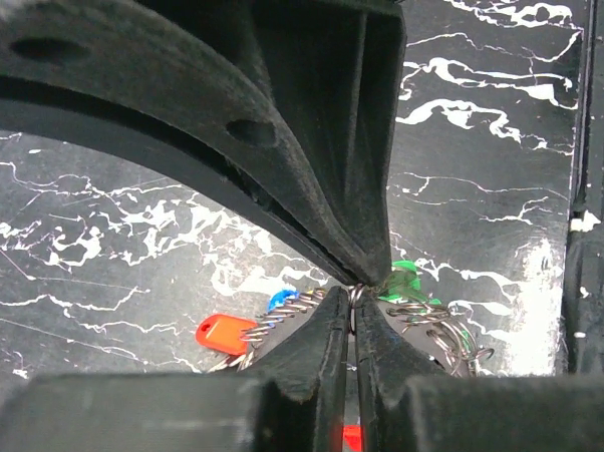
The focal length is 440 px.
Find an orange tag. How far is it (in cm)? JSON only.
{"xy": [219, 331], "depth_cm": 26.1}
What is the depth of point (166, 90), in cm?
6.2
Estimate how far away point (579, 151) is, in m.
0.286
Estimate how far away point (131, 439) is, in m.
0.030
